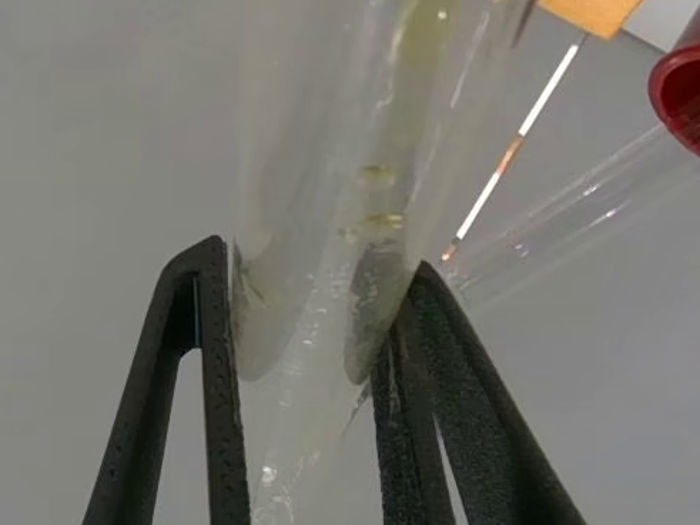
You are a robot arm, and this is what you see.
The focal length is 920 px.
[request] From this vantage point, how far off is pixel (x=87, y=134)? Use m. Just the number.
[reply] 0.411
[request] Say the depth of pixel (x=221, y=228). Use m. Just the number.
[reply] 0.410
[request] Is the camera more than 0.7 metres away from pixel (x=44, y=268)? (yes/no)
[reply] no
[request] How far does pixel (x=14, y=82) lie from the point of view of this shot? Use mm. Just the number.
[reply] 411
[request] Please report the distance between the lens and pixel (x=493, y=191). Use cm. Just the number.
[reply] 41.5
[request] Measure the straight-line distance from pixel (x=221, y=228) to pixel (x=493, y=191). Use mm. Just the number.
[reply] 120
